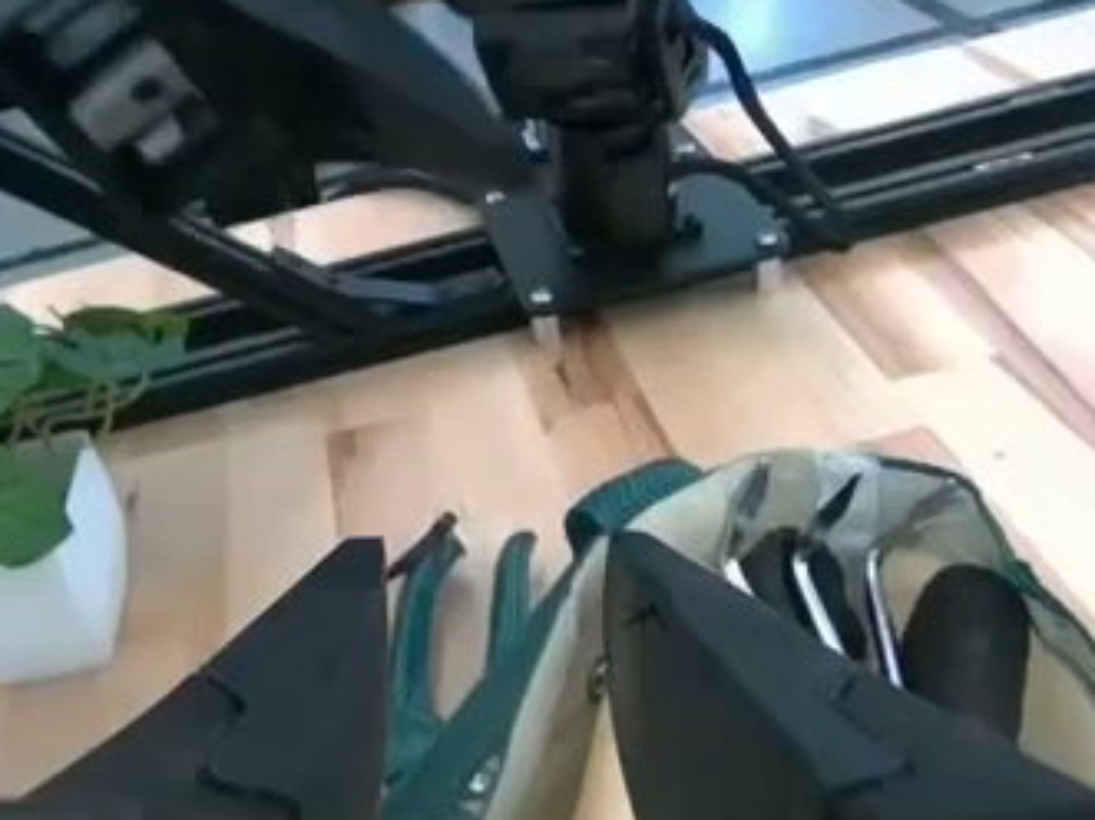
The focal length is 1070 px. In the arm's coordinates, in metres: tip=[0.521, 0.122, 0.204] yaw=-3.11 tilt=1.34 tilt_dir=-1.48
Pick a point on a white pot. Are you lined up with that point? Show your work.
White pot: pixel (38, 616)
Spot straight below the gripper: below the picture
Offset right in the picture ≈ -0.175 m
Offset up in the picture ≈ 0.181 m
Picture right, in the arm's axes = (cos(yaw), sin(yaw)) = (cos(-3.11), sin(-3.11)) = (-1.000, -0.032)
Picture up, in the arm's axes = (-sin(yaw), cos(yaw)) = (0.032, -1.000)
Move = offset right × picture right + offset up × picture up = -0.175 × (-1.000, -0.032) + 0.181 × (0.032, -1.000) = (0.181, -0.175) m
Goal = tip + move = (0.521, 0.122) + (0.181, -0.175) = (0.702, -0.053) m
Length of the move = √(0.181² + (-0.175)²) = 0.252 m
Lined up (within 0.02 m)? 0.252 ≥ 0.02, so no
